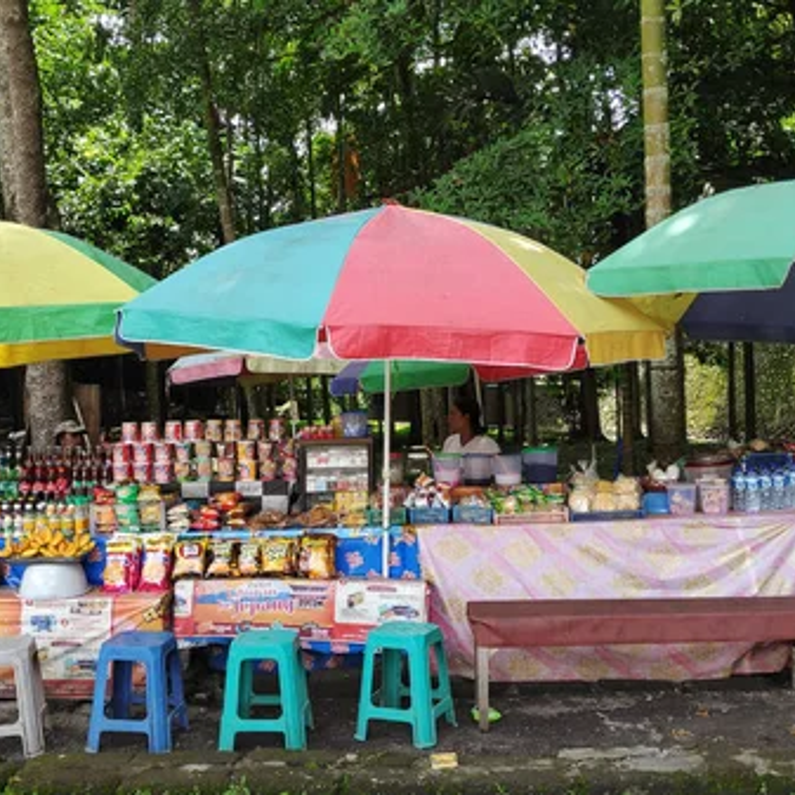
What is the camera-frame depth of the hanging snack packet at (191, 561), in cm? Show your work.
Opposite edges: (188, 537), (188, 577)
True size across the view ≈ 22.4 cm
Apparent size = 577 − 537 = 40 px
Focal length ≈ 970 px
Distance from the camera = focal length × true size / apparent size = 970 × 22.4 / 40 = 543.2 cm
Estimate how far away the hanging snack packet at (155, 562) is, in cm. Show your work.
Opposite edges: (159, 534), (153, 590)
True size across the view ≈ 32.1 cm
Apparent size = √((159 − 153)² + (590 − 534)²) = 56 px
Distance from the camera = focal length × true size / apparent size = 970 × 32.1 / 56 = 556.0 cm
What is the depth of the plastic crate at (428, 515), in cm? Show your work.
Opposite edges: (406, 515), (451, 514)
True size across the view ≈ 25.9 cm
Apparent size = √((451 − 406)² + (515 − 514)²) = 45 px
Distance from the camera = focal length × true size / apparent size = 970 × 25.9 / 45 = 558.3 cm
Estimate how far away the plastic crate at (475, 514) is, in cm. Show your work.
Opposite edges: (451, 513), (493, 515)
True size across the view ≈ 24.4 cm
Apparent size = √((493 − 451)² + (515 − 513)²) = 42 px
Distance from the camera = focal length × true size / apparent size = 970 × 24.4 / 42 = 563.5 cm
